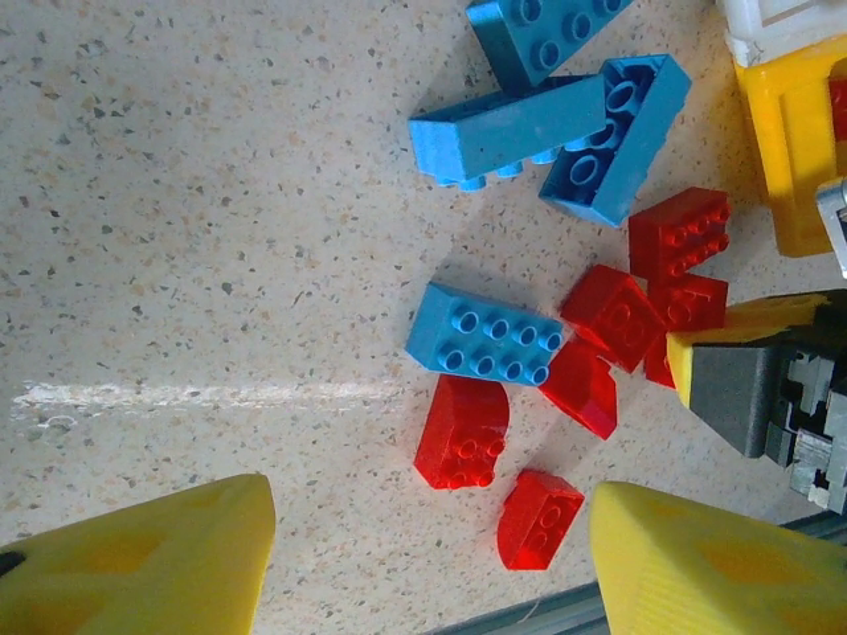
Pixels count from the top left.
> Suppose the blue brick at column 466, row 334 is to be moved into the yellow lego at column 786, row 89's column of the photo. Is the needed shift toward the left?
No.
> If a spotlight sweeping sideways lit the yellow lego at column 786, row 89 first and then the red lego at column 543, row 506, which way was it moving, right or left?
Left.
